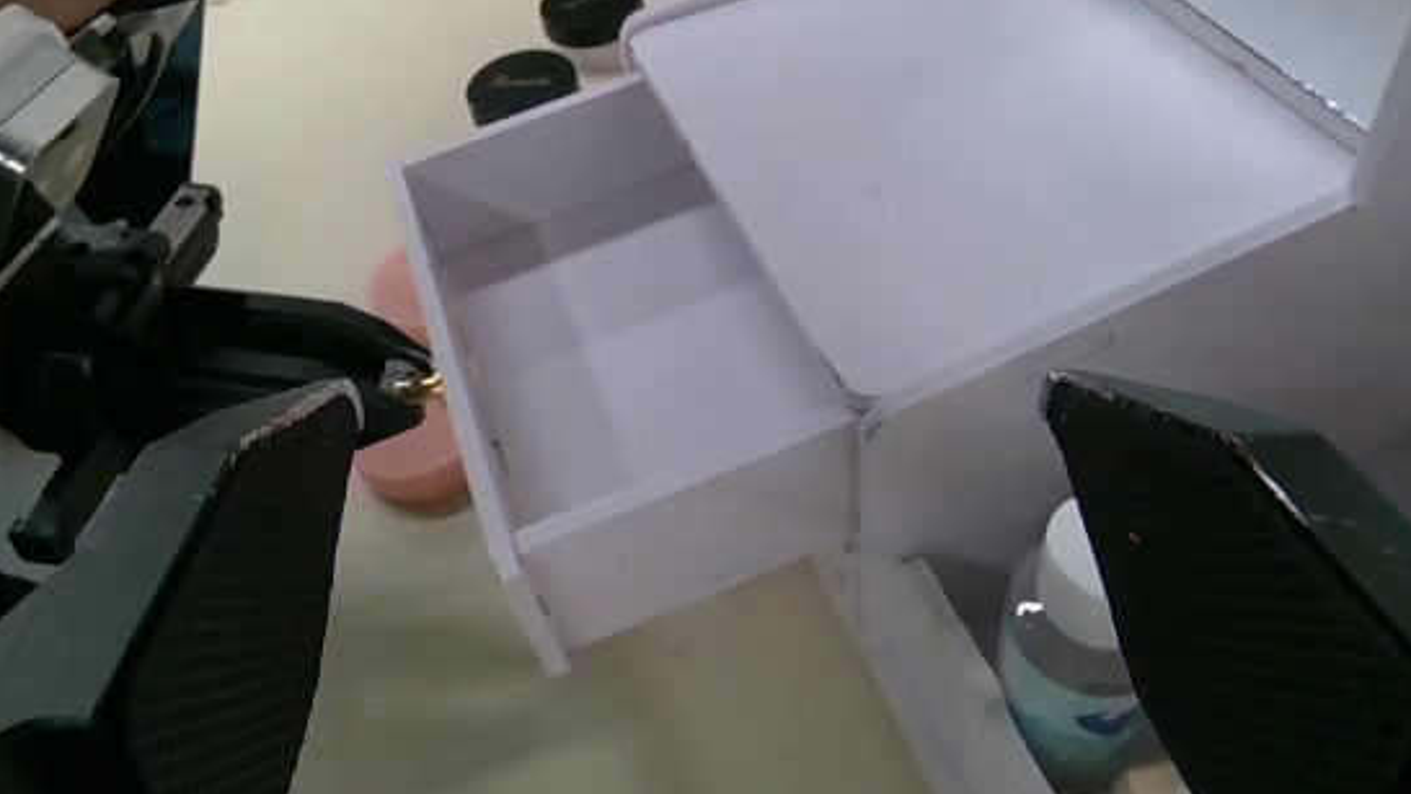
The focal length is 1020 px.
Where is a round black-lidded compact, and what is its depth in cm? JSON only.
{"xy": [518, 81], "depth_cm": 47.7}
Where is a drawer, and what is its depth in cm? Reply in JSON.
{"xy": [655, 430], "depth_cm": 26.4}
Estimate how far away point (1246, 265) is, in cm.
20.6
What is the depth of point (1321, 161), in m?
0.218
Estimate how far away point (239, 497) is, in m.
0.074
